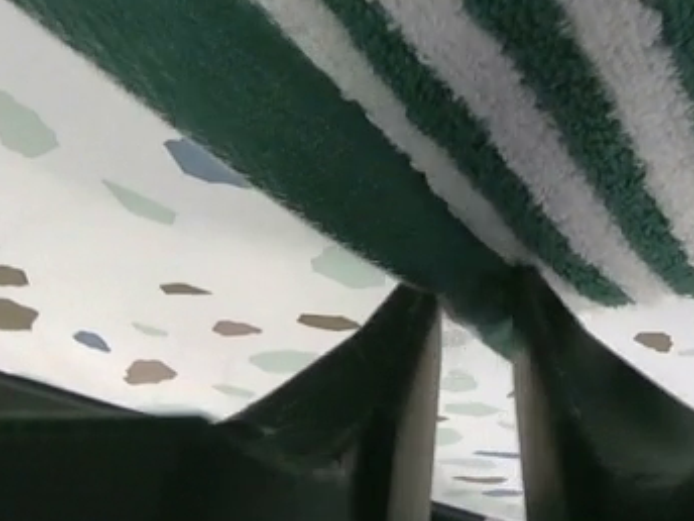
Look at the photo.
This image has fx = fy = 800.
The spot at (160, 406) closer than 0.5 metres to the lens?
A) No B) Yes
B
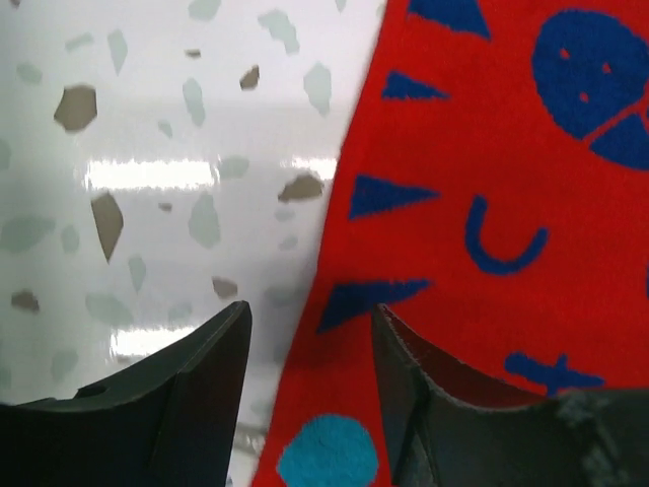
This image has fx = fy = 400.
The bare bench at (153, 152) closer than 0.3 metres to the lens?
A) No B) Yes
B
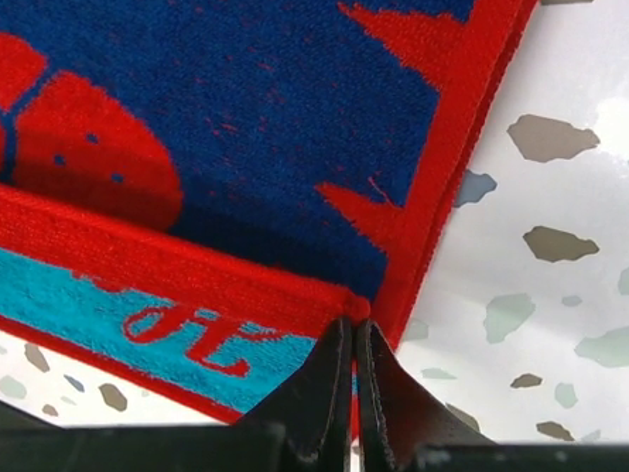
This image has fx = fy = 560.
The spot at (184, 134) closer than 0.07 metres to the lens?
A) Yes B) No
B
